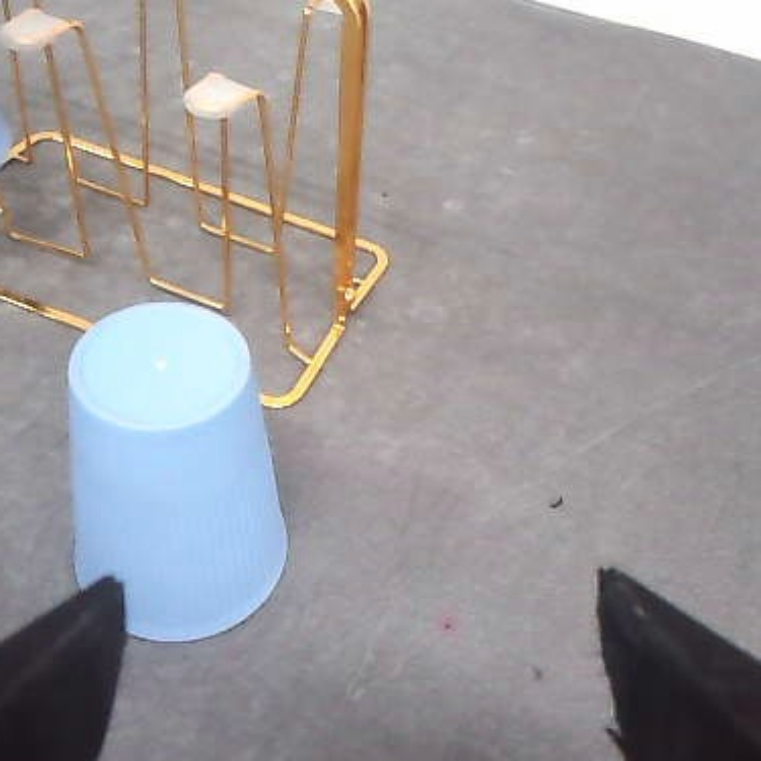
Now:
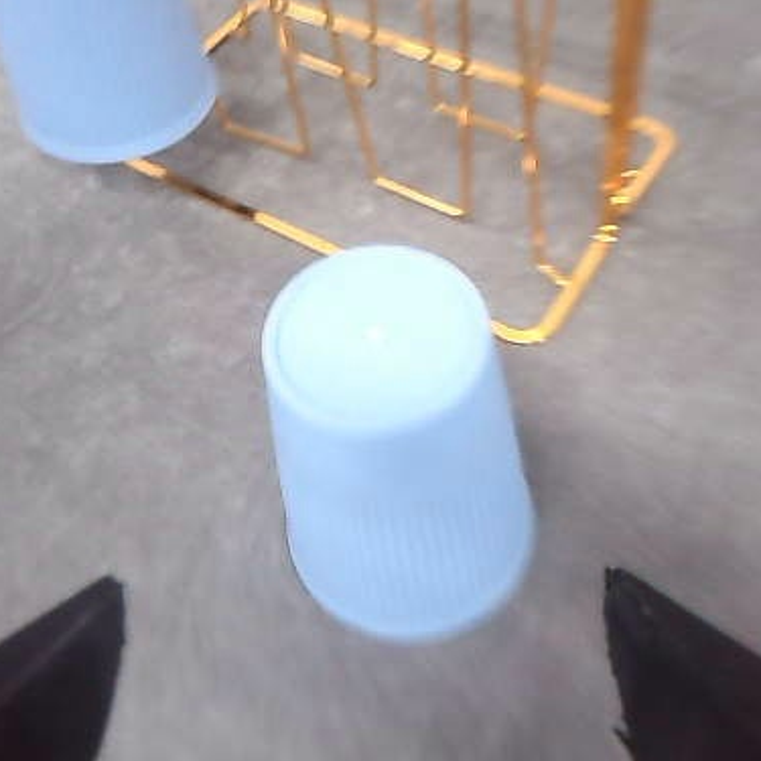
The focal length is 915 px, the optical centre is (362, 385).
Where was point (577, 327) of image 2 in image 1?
[319, 394]
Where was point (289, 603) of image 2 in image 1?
hidden
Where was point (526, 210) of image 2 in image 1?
[277, 306]
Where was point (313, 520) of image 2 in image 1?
[105, 529]
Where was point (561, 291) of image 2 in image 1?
[306, 367]
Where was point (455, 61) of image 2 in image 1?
[216, 190]
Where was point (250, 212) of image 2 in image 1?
[34, 305]
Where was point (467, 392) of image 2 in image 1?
[233, 405]
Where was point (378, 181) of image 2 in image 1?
[152, 281]
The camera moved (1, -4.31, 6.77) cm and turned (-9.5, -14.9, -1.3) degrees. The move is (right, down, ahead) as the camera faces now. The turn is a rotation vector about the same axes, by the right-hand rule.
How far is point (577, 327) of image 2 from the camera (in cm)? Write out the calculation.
In image 1: (319, 394)
Lens distortion: small
With the camera's turn undone = (319, 394) rotated by (9.5, 14.9, 1.3) degrees = (563, 241)
Shift in y = 241 - 327 = -86 px
Pixels from centre = 241 - 385 = -144 px
Depth = (focal length · move down - pixels from centre · move ahead) / shift = (915 · (-4.31) - (-144) · 6.77) / (-86) = (-3943.65 - (-974.88)) / (-86) = -2968.77 / (-86) = 34.5 cm
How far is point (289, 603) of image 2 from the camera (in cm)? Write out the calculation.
In image 1: hidden, so can't triangulate
Estimated depth ≈ 30.1 cm
